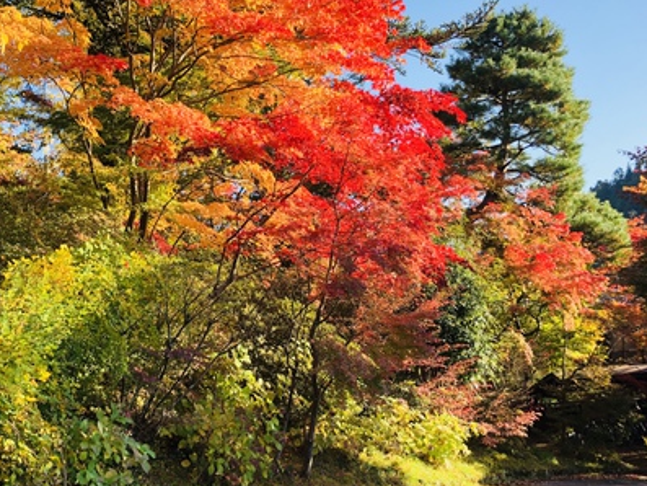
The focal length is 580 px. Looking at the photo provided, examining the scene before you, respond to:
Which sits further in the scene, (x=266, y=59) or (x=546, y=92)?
(x=546, y=92)

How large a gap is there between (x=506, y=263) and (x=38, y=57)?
1092cm

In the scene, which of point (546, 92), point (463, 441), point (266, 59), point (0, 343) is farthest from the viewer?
point (546, 92)

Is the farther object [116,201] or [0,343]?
[116,201]

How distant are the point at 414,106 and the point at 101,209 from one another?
176 inches

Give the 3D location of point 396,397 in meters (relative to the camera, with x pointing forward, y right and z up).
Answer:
(9.56, 1.20, -2.54)

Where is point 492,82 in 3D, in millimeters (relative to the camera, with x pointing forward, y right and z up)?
(18934, 5343, 5075)

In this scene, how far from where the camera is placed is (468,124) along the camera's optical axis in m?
18.8

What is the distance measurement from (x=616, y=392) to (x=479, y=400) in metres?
5.16

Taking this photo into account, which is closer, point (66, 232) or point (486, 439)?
point (66, 232)

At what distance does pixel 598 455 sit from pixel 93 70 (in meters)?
13.8

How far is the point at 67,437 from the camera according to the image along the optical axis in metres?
4.26

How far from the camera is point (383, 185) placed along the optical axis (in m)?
6.87

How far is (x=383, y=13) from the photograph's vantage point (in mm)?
6858

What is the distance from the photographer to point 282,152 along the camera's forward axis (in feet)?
21.0

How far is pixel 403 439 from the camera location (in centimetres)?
950

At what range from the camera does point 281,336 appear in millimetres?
7188

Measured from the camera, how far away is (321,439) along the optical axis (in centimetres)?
791

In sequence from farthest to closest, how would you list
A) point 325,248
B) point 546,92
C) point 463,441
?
point 546,92 > point 463,441 > point 325,248

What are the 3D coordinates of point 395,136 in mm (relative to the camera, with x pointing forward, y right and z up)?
(6651, 799, 1199)

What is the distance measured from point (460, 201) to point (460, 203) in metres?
0.05

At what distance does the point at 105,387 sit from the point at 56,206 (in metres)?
3.22

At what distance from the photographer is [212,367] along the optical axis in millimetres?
6227
